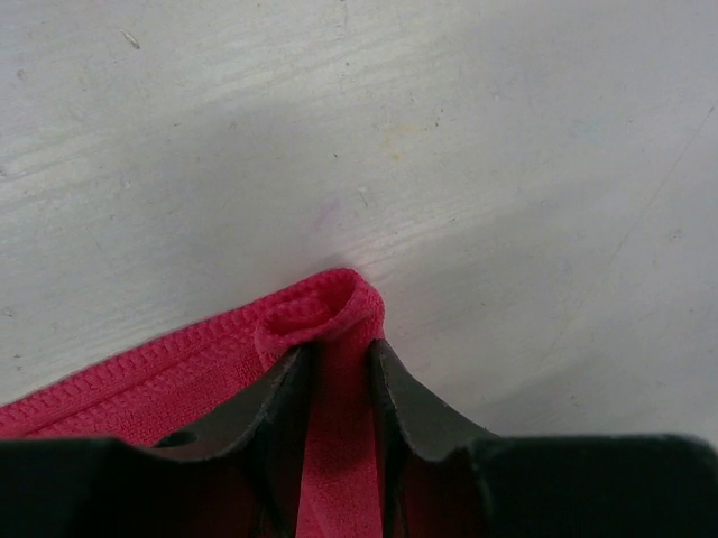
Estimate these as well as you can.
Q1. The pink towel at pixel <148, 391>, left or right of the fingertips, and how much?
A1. 6.6cm to the left.

